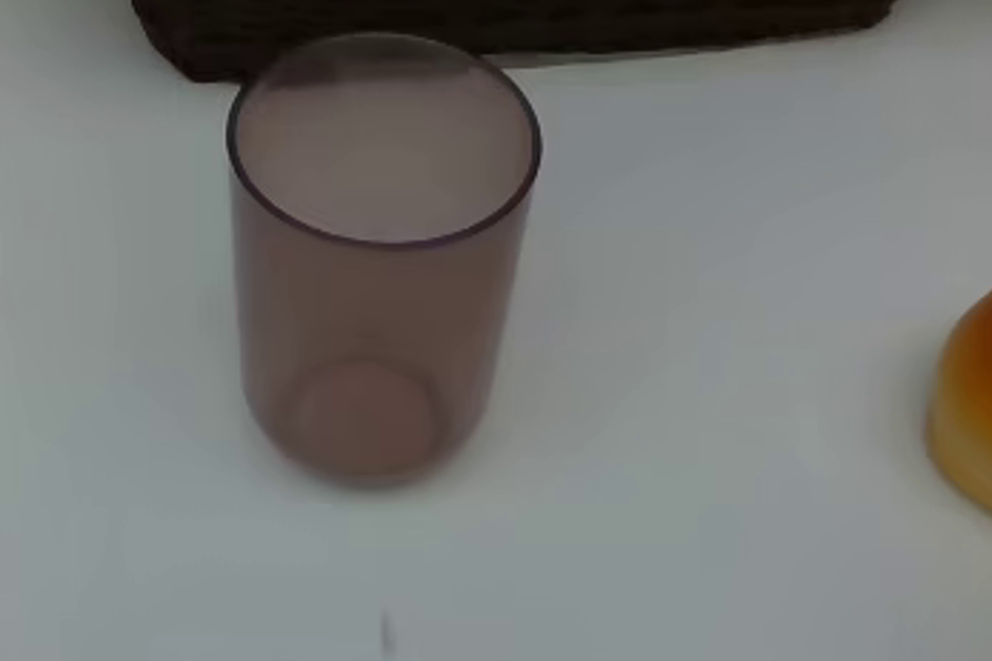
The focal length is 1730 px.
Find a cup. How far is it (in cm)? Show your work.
Location: (384, 150)
Opposite edges: (384, 35), (384, 482)
Size in the image = 482 - 35 = 447 px
Physical size: about 10.6 cm
Distance = focal length * physical size / size in the image = 1730 * 10.6 / 447 = 41.0 cm
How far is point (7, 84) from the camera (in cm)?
51.9
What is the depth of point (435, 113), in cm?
39.2
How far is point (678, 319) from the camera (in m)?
0.476
